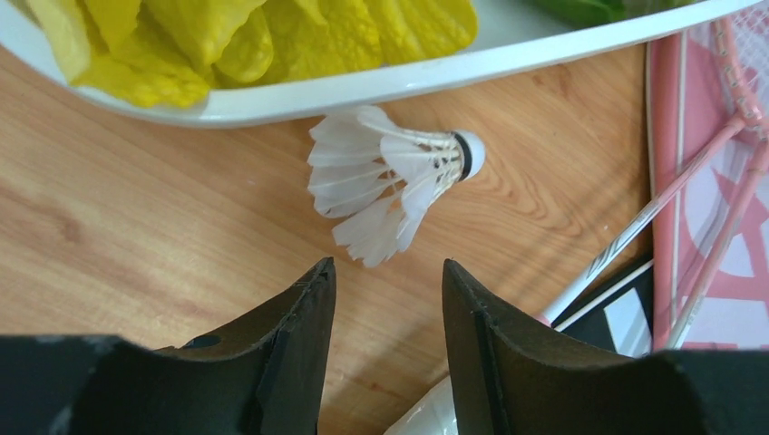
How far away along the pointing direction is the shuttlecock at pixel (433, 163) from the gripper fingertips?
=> 1.6 in
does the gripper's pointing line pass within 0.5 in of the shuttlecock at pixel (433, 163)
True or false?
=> false
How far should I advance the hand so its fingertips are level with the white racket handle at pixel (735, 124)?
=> 4.8 in
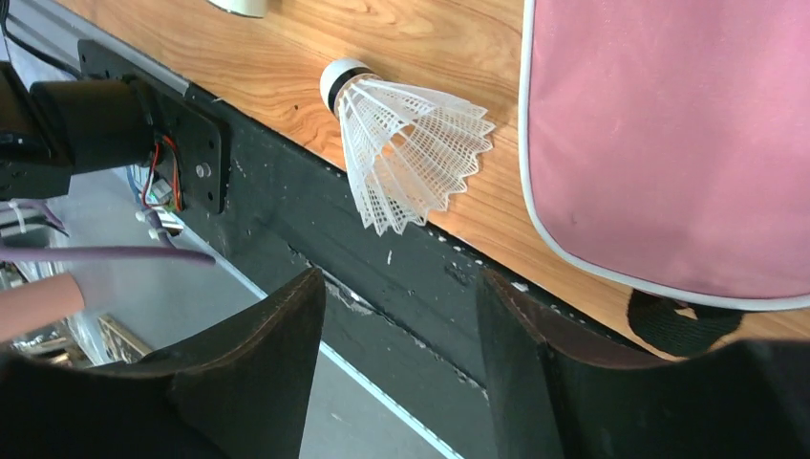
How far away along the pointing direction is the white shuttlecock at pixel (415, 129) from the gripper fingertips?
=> 2.2 in
